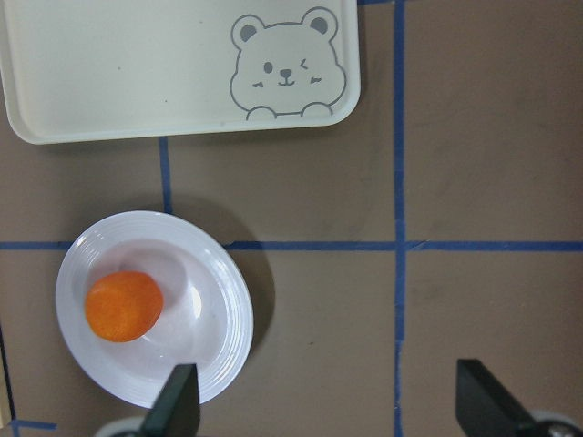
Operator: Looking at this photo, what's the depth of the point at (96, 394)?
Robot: 52.1 centimetres
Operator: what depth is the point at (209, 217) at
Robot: 45.8 centimetres
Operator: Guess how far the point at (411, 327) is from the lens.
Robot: 44.2 centimetres
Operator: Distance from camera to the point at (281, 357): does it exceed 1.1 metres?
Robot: no
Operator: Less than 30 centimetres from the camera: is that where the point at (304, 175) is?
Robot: no
